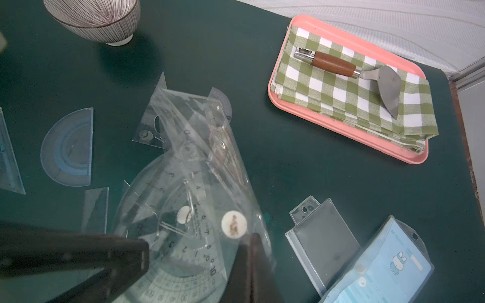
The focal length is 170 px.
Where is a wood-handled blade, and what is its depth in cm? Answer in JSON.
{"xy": [333, 64], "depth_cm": 31.6}
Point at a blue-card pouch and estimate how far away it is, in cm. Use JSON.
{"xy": [380, 267], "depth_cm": 24.2}
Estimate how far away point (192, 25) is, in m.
0.325
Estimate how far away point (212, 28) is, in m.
0.331
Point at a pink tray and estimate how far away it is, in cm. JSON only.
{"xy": [341, 132], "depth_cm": 29.5}
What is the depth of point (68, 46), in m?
0.271
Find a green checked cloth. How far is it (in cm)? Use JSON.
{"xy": [341, 100], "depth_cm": 31.8}
